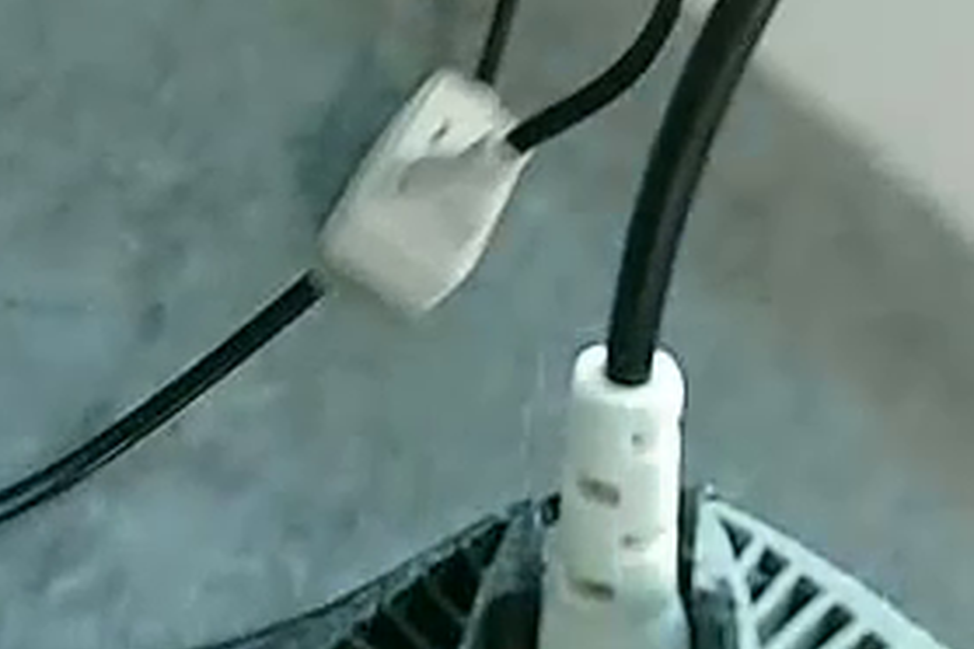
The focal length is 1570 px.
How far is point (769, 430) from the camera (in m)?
0.40
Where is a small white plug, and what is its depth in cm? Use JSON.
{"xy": [406, 235], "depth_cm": 32.5}
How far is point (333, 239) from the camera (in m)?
0.34
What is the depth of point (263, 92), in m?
0.36
